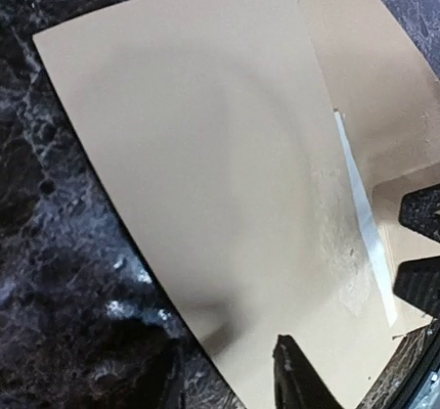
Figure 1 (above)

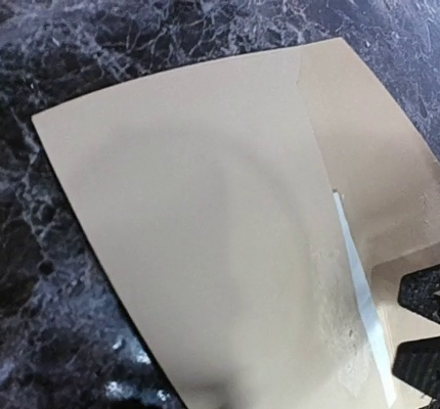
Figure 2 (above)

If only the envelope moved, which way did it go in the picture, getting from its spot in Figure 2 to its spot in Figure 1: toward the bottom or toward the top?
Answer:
toward the top
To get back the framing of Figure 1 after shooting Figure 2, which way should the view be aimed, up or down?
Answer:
down
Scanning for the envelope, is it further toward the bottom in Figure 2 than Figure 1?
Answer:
yes
